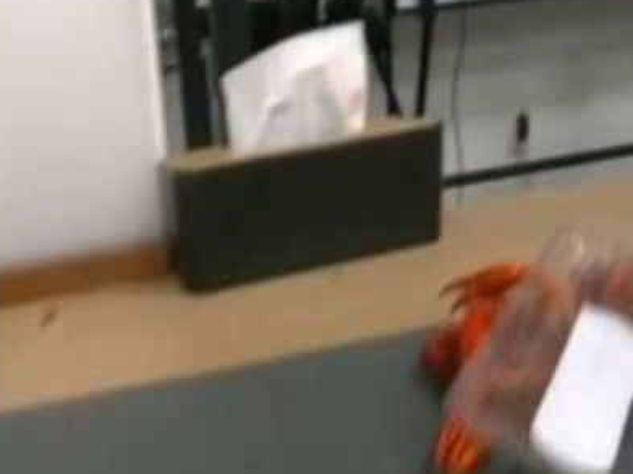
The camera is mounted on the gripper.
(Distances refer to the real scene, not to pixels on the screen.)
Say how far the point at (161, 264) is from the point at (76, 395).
20.1 cm
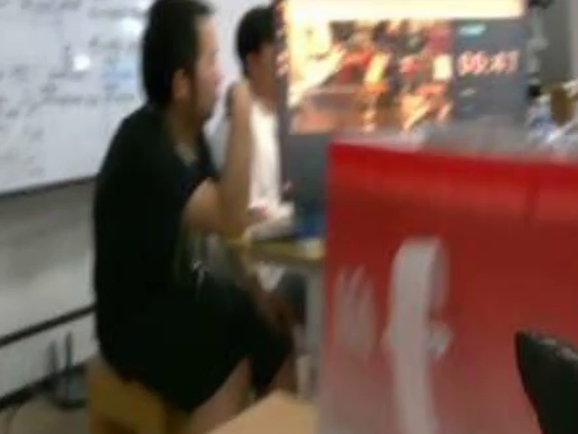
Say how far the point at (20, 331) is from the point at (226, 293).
132.8 cm
